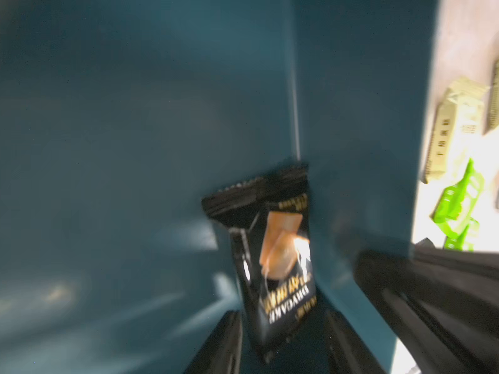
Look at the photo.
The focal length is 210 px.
To get the pale yellow packet @ (x=456, y=130) sliding away from the black cookie packet @ (x=261, y=208), which side of it do I hit, right or left, camera view?
left
Using screen coordinates where y increases downward, is the dy needed to move a cursor from the pale yellow packet @ (x=456, y=130) to the black cookie packet @ (x=261, y=208) positive or negative?
positive
If a crop box centered on the green packet @ (x=460, y=195) were slid until it was centered on the black cookie packet @ (x=261, y=208), would it slide left or right?
left
Would a stick that only spans the distance from the camera to the black cookie packet @ (x=261, y=208) be long enough to touch the green packet @ (x=460, y=195) from the camera?
no
In image coordinates where y increases downward, which object has the bigger y value: the pale yellow packet @ (x=456, y=130) or the green packet @ (x=460, y=195)?
the green packet
Reading the camera's view from left to right, is the gripper reached after the green packet @ (x=460, y=195)?
no
